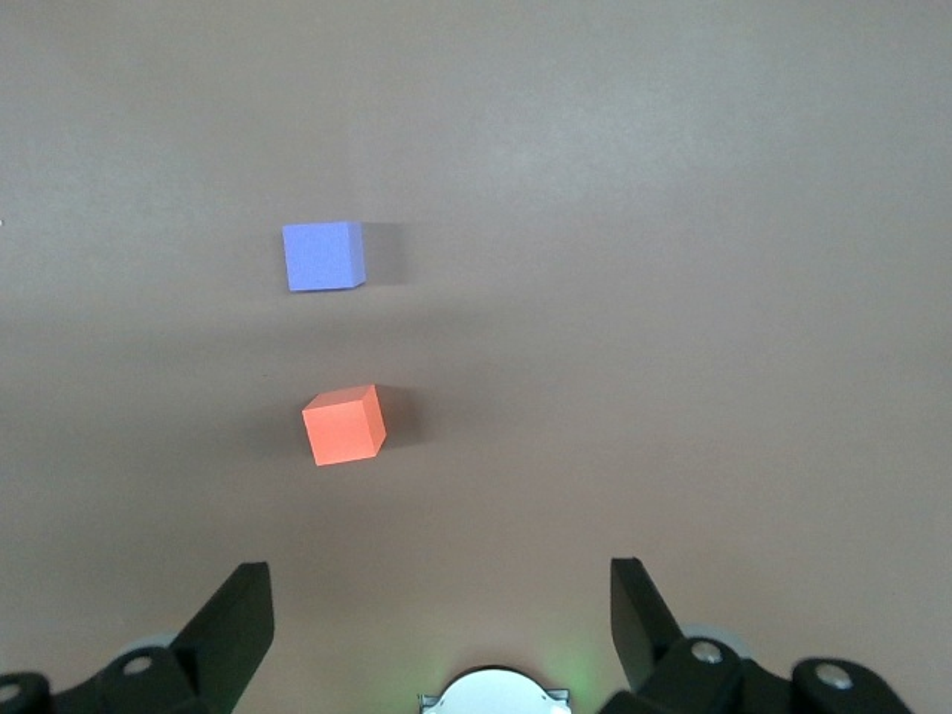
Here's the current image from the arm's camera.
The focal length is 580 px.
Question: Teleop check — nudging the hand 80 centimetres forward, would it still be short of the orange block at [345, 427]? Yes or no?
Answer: No

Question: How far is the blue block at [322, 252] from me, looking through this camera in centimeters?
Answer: 53.8

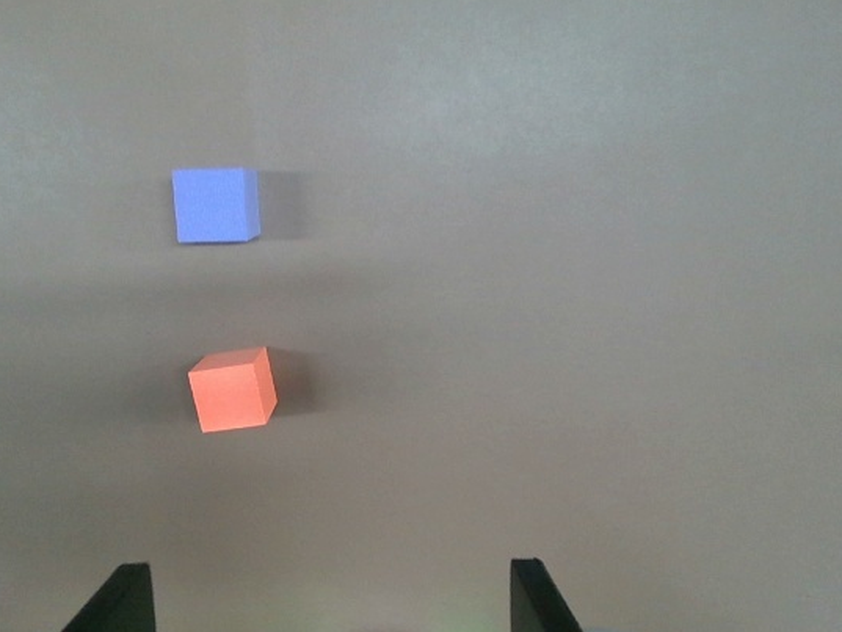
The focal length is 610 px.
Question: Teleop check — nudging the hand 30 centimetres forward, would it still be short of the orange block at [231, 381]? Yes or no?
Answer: Yes

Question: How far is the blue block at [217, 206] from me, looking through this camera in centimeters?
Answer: 52.1

